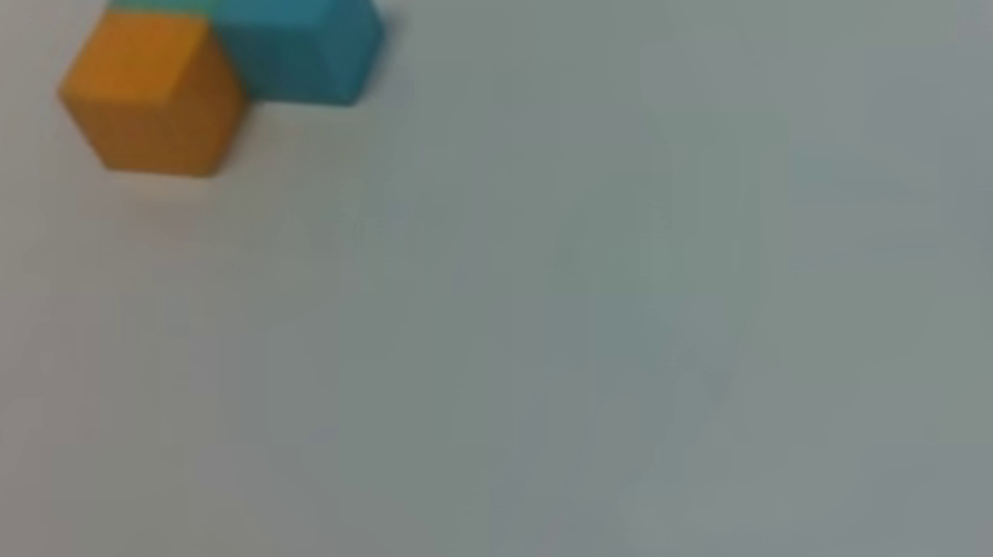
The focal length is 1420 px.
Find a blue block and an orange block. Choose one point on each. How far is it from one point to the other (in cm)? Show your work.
Blue block: pixel (298, 24), depth ≈ 44.4 cm
Orange block: pixel (153, 92), depth ≈ 43.3 cm
Difference in the image plane ≈ 4.7 cm
Depth difference = 44.4 - 43.3 = 1.1 cm
Distance = sqrt(difference in the image plane^2 + depth difference^2) = sqrt(4.7^2 + 1.1^2) = 4.8 cm
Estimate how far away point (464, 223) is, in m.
0.436
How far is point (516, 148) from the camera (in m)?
0.452
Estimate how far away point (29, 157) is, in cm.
47.1
